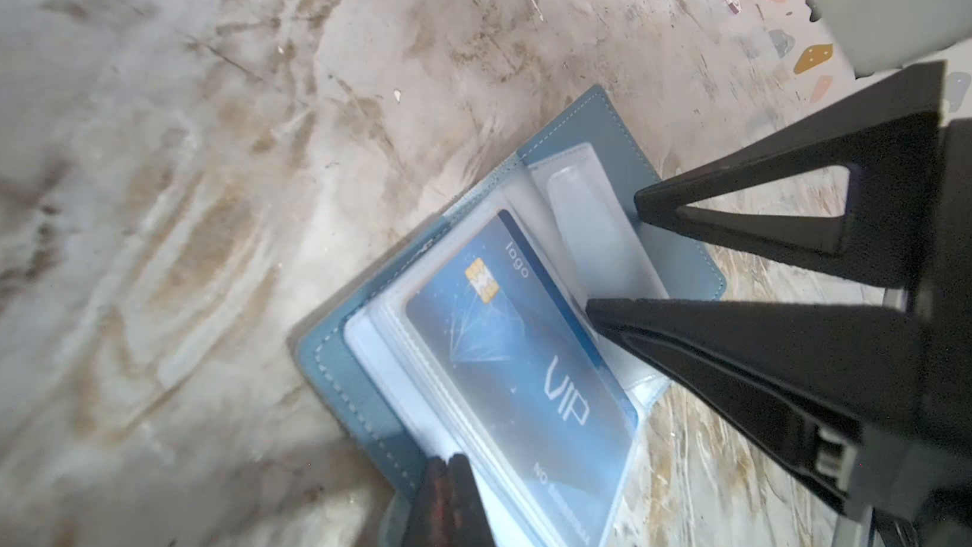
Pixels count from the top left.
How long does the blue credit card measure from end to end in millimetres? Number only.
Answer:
83
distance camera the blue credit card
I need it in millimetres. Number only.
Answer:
110
